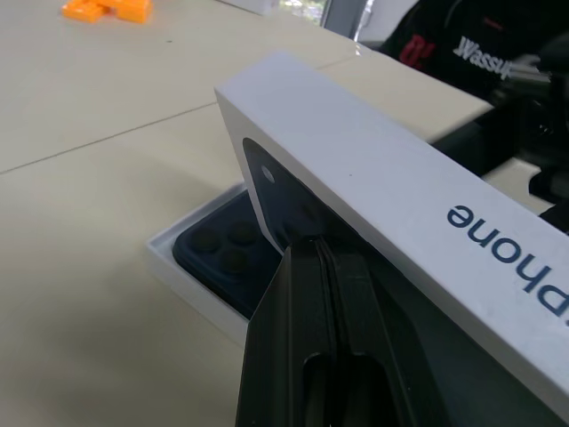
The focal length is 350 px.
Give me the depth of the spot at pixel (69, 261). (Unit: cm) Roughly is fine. Approximately 16 cm
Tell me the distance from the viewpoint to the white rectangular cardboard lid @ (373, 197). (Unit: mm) Approximately 78 mm
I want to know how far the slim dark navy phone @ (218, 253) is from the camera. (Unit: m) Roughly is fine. Approximately 0.16 m
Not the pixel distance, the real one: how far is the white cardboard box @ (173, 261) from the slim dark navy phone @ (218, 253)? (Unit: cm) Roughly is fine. Approximately 2 cm
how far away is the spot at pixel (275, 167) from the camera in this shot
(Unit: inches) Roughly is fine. Approximately 4 in
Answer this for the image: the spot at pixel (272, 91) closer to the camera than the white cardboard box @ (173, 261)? Yes
